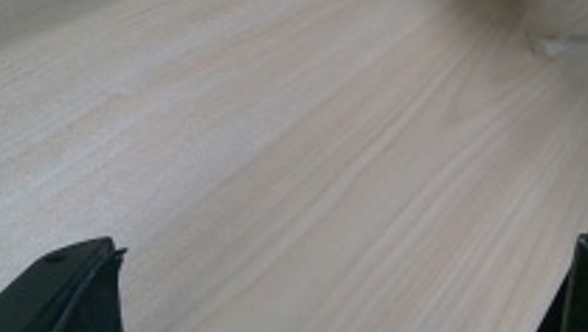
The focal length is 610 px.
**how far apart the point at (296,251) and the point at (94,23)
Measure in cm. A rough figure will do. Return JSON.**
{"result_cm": 9}

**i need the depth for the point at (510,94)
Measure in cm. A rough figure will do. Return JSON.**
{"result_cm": 27}

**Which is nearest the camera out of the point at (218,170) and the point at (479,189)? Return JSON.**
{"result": "point at (218,170)"}

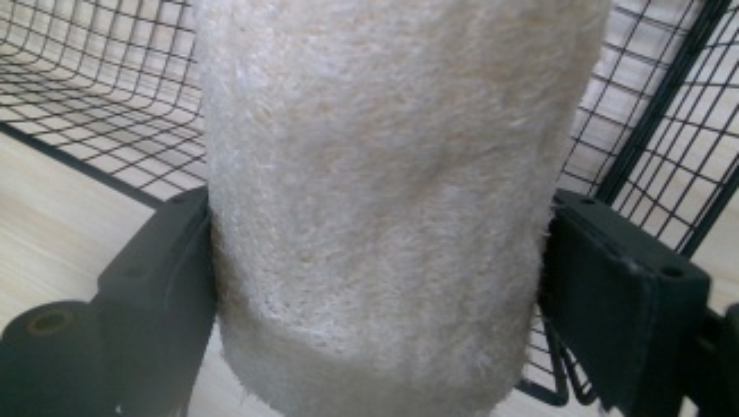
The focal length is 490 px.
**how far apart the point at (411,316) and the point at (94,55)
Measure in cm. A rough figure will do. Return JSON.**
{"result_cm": 25}

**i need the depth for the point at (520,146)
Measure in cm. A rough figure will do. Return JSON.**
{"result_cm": 7}

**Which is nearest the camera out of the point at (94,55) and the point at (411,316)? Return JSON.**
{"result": "point at (411,316)"}

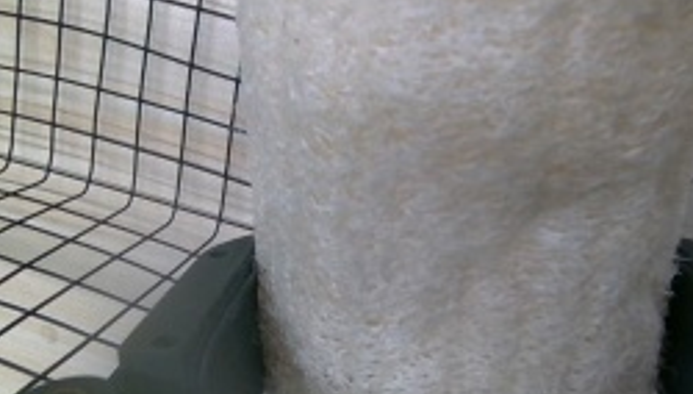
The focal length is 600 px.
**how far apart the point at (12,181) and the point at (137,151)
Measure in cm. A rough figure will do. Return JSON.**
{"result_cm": 5}

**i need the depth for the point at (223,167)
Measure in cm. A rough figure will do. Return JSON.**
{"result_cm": 16}

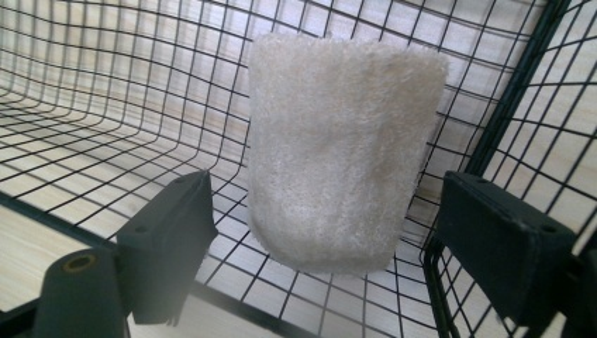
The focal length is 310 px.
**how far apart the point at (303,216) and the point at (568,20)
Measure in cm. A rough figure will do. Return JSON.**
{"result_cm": 13}

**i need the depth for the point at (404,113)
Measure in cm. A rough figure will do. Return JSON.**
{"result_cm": 9}

